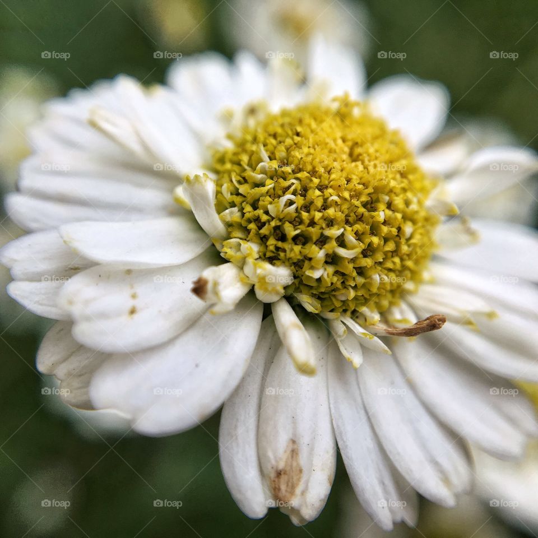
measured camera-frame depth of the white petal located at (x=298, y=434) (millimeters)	48
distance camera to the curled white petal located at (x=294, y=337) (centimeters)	5
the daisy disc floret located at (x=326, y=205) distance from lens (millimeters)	52
